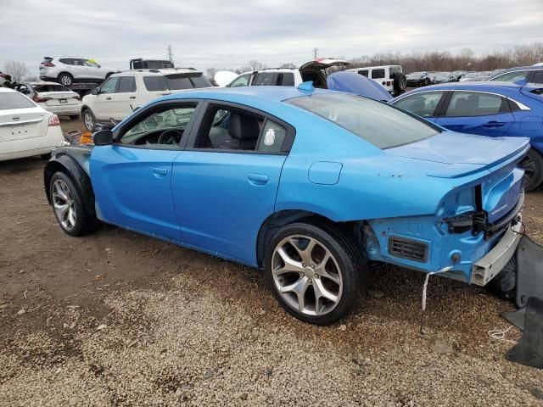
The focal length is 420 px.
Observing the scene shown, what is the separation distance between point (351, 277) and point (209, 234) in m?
1.23

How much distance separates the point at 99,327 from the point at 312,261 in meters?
1.58

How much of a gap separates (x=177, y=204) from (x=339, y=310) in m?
1.53

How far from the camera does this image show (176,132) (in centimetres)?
412

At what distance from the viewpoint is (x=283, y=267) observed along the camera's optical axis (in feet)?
9.50

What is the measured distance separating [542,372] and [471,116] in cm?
449

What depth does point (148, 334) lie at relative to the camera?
288cm

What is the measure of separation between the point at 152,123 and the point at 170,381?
2627mm

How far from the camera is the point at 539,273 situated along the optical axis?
9.84ft

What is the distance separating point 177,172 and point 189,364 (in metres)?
1.44

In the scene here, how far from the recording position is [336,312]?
2.71 m

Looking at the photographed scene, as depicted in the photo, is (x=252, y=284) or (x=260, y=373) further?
(x=252, y=284)

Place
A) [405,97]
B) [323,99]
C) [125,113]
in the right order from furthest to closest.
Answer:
1. [125,113]
2. [405,97]
3. [323,99]

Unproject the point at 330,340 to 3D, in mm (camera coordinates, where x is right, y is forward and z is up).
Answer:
(375, 2697, -871)

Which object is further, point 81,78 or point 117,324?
point 81,78

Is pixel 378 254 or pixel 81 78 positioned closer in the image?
pixel 378 254

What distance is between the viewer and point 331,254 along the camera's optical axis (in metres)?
2.62

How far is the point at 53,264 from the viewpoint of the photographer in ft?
13.3

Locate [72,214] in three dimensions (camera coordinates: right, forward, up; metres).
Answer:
(-2.14, 4.55, -0.11)

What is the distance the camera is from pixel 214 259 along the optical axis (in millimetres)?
3920

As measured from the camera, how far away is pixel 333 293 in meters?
2.74

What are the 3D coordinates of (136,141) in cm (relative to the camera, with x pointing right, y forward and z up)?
(-128, 400, 59)

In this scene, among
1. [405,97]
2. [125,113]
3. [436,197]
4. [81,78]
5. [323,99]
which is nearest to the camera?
[436,197]
